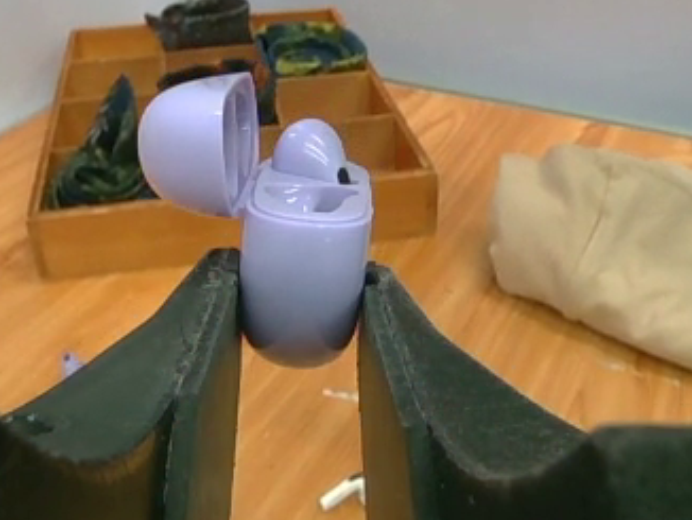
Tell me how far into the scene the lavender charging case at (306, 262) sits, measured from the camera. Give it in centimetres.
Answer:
12.3 cm.
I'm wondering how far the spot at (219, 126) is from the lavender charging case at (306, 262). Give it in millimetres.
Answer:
25 mm.
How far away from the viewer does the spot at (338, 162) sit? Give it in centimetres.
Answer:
14.1 cm.
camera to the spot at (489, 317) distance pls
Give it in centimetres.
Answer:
49.4 cm.
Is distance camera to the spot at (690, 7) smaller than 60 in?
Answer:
Yes.
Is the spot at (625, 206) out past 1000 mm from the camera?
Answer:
No.
